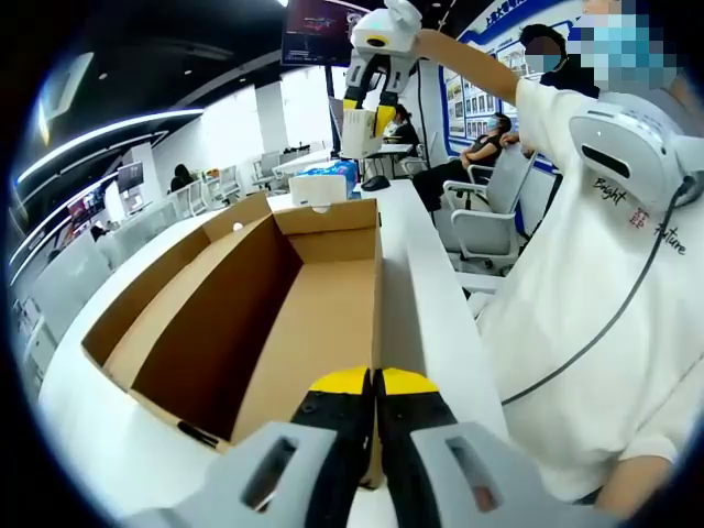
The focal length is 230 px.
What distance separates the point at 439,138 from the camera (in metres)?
3.798

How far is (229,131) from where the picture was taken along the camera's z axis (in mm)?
3798

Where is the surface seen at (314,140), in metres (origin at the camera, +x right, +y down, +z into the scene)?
(-1.093, -2.555, 4.081)

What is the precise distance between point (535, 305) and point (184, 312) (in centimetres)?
32.0

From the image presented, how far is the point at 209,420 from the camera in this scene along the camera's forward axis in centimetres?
13.5

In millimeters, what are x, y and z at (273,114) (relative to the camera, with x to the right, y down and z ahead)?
(-1962, -3144, 3737)

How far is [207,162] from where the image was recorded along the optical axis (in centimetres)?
403.6

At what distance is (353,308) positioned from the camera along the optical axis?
0.257 m

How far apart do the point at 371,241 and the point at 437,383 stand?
211 millimetres

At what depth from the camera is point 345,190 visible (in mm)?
359

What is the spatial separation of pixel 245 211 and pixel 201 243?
0.334ft

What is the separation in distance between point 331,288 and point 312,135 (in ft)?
15.504

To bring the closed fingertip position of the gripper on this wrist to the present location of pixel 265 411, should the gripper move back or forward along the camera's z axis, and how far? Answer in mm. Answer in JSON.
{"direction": "forward", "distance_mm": 30}

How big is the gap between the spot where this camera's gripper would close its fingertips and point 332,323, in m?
0.121

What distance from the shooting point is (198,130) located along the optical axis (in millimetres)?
3611

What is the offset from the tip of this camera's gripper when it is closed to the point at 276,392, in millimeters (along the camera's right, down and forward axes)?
(-79, 60, 48)

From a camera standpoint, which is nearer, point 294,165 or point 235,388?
point 235,388

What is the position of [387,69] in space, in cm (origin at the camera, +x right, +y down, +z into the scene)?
(2.6, -26.5, 22.6)

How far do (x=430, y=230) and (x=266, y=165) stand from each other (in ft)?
15.016

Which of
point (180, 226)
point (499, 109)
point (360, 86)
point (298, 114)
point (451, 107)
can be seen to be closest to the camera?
point (360, 86)

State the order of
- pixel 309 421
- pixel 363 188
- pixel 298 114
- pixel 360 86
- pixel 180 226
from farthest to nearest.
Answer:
pixel 298 114, pixel 180 226, pixel 363 188, pixel 360 86, pixel 309 421

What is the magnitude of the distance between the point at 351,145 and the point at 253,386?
0.968 ft

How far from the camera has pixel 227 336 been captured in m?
0.186

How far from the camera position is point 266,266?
10.89 inches

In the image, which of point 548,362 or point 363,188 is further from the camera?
point 363,188

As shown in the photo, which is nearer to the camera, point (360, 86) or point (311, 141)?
point (360, 86)

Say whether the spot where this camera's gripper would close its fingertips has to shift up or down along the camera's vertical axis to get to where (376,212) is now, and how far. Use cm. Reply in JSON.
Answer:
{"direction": "up", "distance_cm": 12.1}
